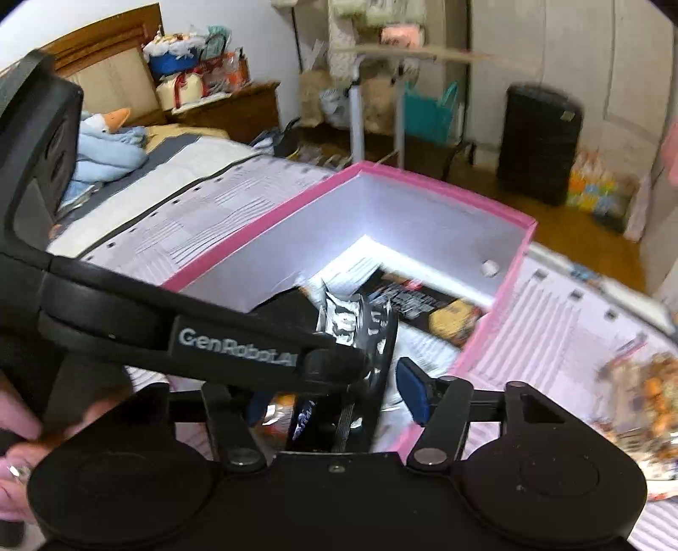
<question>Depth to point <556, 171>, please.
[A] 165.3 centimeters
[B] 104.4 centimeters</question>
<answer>[B] 104.4 centimeters</answer>
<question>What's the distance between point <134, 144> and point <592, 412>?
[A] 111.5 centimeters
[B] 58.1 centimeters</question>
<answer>[A] 111.5 centimeters</answer>
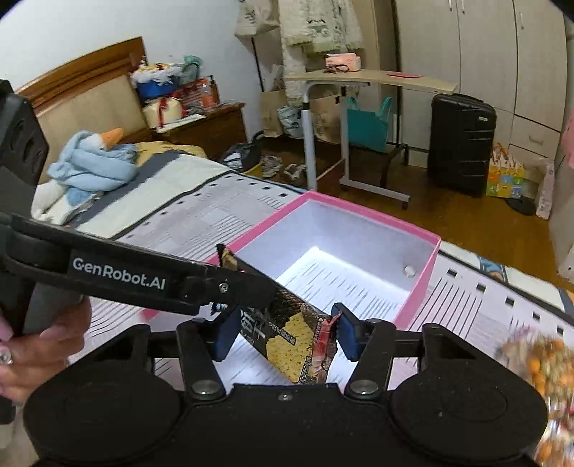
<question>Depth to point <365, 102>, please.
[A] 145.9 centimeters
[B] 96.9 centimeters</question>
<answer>[A] 145.9 centimeters</answer>
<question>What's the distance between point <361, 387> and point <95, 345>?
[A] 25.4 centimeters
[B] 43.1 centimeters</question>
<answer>[B] 43.1 centimeters</answer>
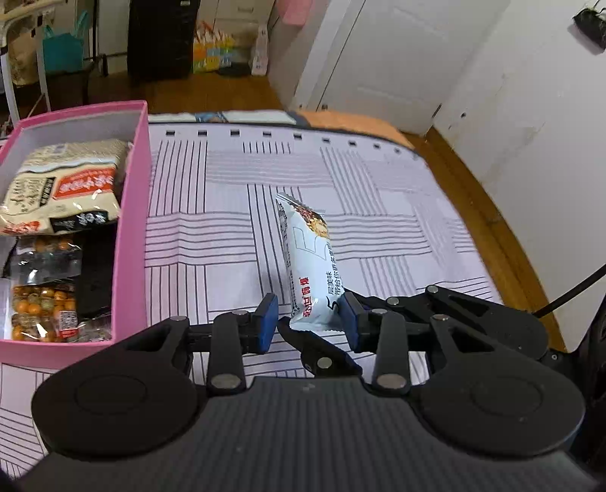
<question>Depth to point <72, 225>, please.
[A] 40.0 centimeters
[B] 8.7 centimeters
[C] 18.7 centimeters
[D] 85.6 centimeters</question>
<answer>[C] 18.7 centimeters</answer>
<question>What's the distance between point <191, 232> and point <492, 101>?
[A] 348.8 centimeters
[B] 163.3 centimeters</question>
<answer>[B] 163.3 centimeters</answer>
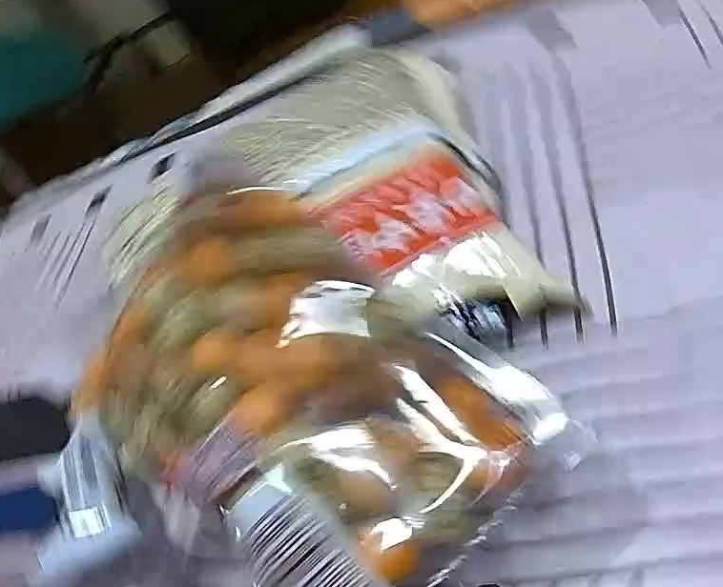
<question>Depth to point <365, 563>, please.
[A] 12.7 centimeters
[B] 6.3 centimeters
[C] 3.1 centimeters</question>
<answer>[A] 12.7 centimeters</answer>
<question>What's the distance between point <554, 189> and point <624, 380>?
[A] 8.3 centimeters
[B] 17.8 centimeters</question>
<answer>[A] 8.3 centimeters</answer>
